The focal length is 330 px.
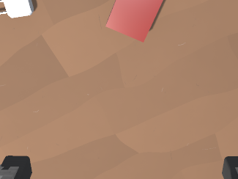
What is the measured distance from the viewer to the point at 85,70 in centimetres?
41.5

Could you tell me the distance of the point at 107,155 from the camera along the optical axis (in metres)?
0.470

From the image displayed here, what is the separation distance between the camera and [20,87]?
0.429 metres

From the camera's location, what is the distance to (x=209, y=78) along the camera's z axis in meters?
0.412

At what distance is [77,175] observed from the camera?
487 mm

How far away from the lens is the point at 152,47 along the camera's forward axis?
1.307 ft

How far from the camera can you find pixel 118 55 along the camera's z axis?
1.327 ft

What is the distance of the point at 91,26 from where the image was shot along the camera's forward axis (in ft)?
1.282
